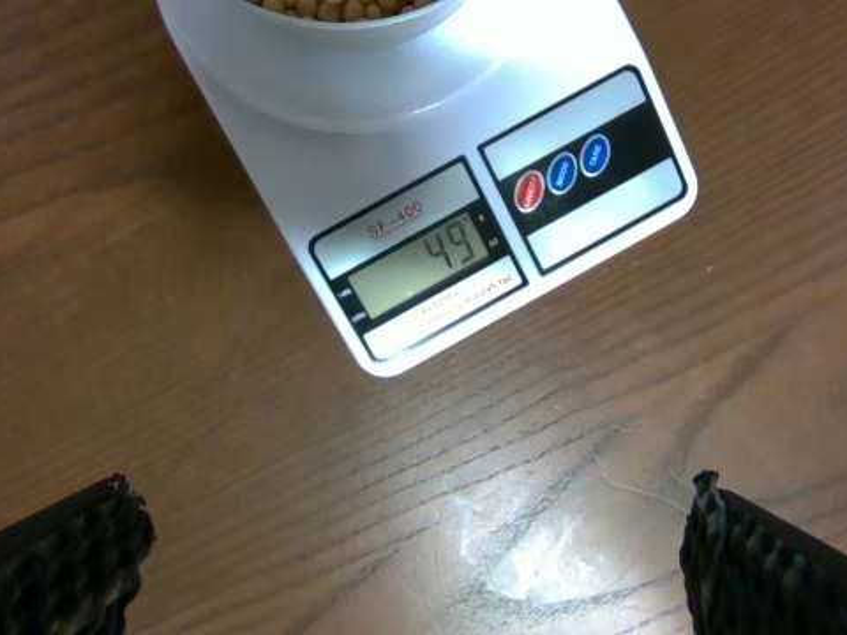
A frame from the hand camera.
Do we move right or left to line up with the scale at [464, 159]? right
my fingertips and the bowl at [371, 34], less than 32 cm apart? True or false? true
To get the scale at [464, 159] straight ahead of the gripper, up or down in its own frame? up
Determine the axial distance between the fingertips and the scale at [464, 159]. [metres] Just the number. 0.147
